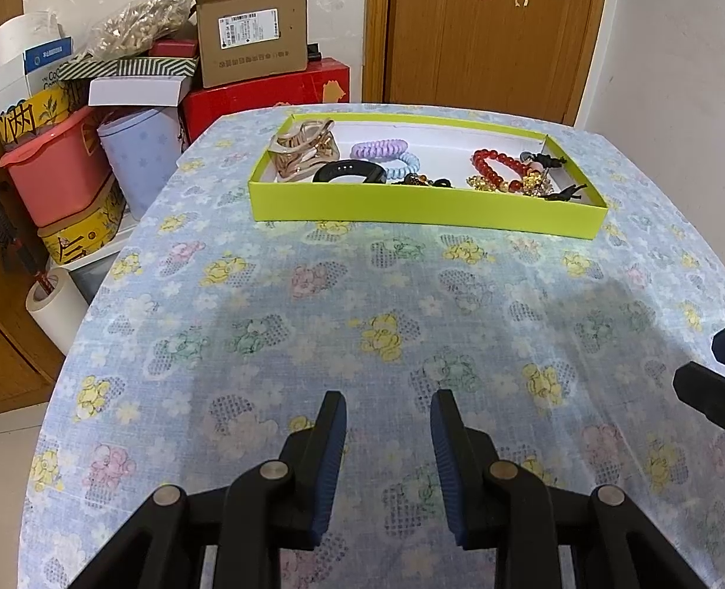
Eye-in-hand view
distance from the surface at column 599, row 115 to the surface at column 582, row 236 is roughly 1.374 m
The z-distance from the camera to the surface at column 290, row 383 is 0.172 m.
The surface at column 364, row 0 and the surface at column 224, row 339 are 0.993 m apart.
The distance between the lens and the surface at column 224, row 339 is 0.189 m.
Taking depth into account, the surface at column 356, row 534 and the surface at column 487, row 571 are 0.057 m apart.
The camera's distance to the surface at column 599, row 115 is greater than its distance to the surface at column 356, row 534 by 1.007 m.
